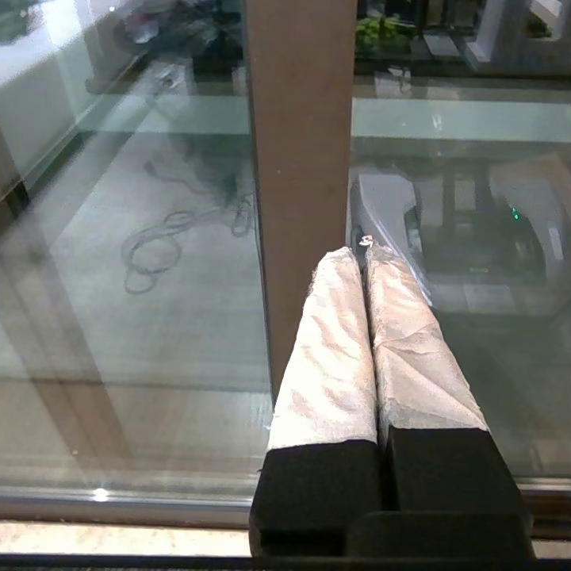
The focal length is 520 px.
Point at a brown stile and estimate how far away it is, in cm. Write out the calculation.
Pixel: (301, 182)
Edge pixels: (257, 198), (346, 198)
Size in pixels = 346 - 257 = 89 px
Physical size ≈ 8.3 cm
Depth = focal length * physical size / size in pixels = 520 * 8.3 / 89 = 48.5 cm
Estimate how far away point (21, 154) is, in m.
0.51
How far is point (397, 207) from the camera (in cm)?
55.2
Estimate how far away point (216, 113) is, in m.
0.47
